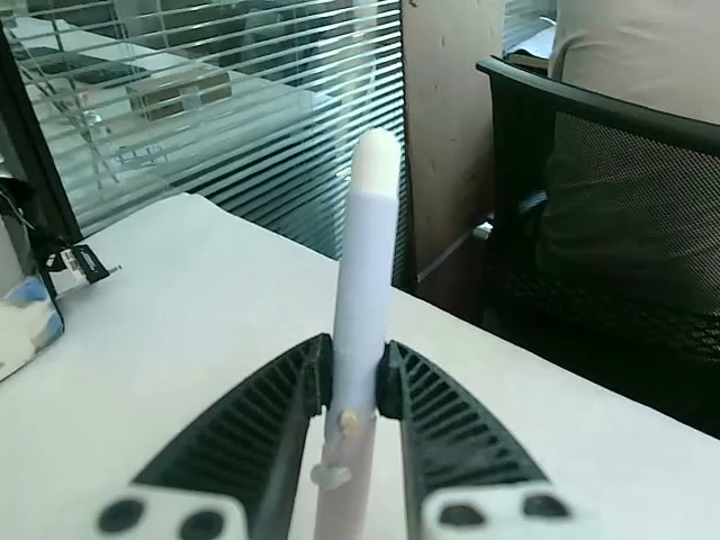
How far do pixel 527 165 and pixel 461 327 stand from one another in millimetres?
247

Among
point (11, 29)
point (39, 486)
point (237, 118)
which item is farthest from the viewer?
point (237, 118)

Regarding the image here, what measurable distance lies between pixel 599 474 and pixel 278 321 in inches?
12.47

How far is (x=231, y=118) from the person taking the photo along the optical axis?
789 mm

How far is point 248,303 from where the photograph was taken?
53.7 centimetres

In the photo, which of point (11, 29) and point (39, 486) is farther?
point (11, 29)

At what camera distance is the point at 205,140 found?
767 millimetres

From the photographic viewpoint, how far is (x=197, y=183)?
76.6cm

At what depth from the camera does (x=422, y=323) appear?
20.45 inches

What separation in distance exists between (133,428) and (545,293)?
1.720 ft

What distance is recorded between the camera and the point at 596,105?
0.504 metres

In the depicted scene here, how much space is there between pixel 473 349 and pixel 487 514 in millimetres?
433

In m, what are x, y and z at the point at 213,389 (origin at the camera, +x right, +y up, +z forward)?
(-0.139, -0.106, 0.451)

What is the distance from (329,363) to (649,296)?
0.626 metres

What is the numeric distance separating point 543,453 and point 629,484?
65 millimetres

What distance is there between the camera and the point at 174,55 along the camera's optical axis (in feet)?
2.251

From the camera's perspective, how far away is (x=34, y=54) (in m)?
0.562

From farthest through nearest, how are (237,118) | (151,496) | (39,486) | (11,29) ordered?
(237,118), (11,29), (39,486), (151,496)

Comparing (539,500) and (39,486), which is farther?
(39,486)

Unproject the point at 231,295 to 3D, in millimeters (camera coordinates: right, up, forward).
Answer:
(-149, -27, 545)

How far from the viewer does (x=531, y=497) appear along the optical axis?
0.251 feet

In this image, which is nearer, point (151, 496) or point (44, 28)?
point (151, 496)

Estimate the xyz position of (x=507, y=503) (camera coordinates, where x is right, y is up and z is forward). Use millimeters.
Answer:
(20, -34, 75)
